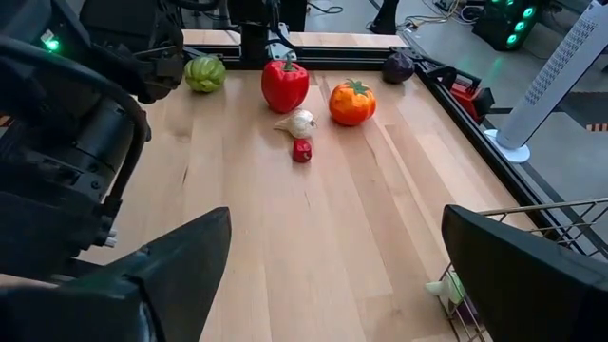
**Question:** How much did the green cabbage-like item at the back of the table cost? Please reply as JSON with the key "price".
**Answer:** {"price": "can't tell from the photo"}

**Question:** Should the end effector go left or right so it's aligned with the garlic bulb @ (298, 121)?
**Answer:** Left

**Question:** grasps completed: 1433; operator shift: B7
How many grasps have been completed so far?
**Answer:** 1433 grasps

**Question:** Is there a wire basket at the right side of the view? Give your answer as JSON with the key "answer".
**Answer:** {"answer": "yes"}

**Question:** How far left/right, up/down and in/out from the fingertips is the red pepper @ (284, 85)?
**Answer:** Left 4.3 centimetres, up 0.9 centimetres and forward 42.8 centimetres

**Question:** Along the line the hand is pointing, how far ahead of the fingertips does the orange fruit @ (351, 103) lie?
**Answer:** 42.7 centimetres

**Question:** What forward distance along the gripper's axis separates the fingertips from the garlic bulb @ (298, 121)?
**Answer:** 39.0 centimetres

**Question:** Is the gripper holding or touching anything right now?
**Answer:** No, its jaws are open and nothing is between them.

